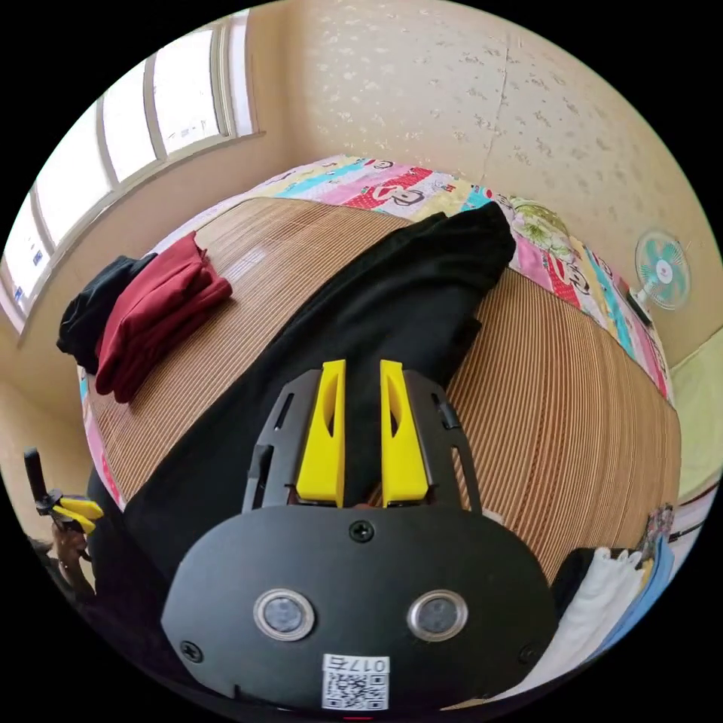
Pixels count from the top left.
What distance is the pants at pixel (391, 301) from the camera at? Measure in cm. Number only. 28.8
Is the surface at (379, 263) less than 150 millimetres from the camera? Nope
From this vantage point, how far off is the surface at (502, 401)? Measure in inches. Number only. 9.6
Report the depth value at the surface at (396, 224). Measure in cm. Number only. 42.8
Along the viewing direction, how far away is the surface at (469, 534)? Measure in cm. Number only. 4.2
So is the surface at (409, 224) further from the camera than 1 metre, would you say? Nope
